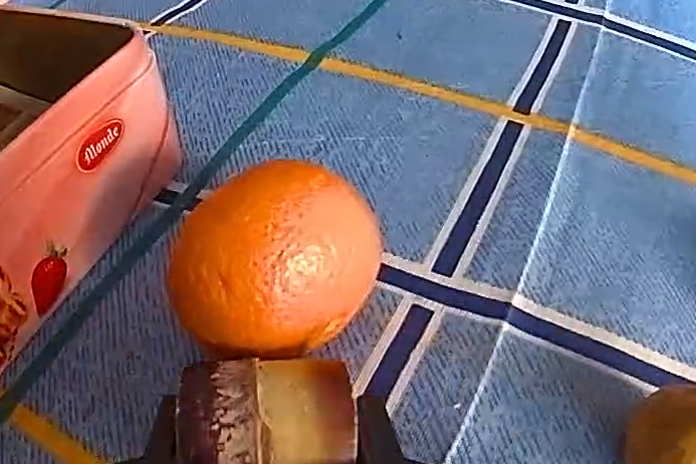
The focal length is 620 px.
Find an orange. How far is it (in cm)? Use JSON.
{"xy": [272, 263], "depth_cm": 11.4}
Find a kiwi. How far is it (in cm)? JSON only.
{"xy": [680, 449], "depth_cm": 9.5}
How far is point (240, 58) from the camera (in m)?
0.23
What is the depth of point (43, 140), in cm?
14.0
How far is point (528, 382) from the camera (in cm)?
12.9
